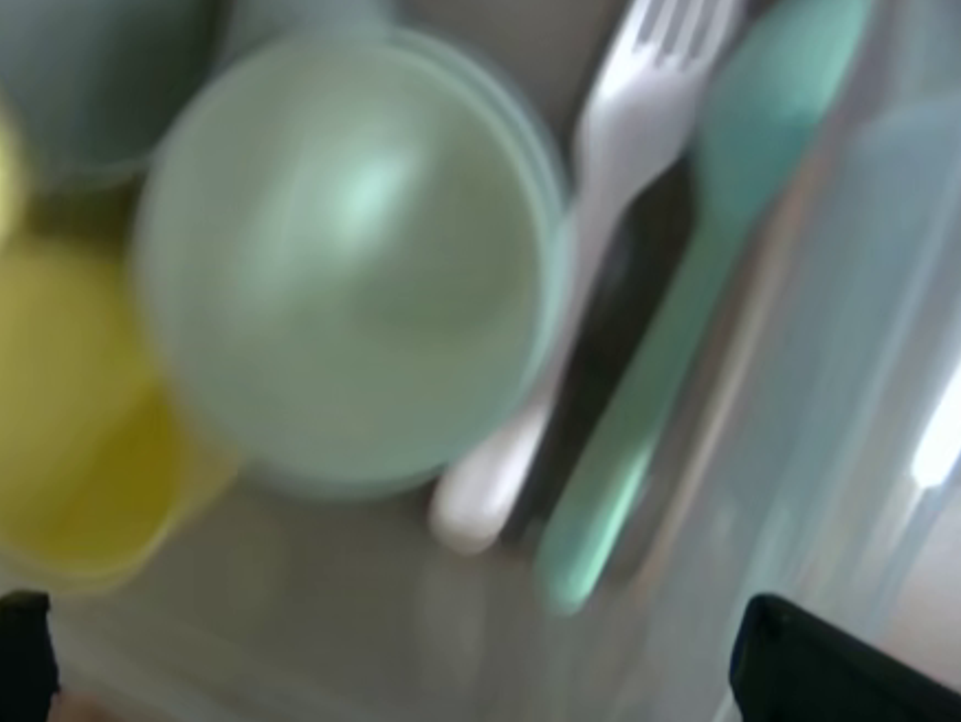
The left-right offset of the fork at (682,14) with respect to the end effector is 73 mm to the right.
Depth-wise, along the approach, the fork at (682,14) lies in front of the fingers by 123 mm.
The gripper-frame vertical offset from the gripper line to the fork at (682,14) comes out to 76 mm up.
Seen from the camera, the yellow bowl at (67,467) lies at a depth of 167 mm.
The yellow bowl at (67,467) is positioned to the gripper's left.
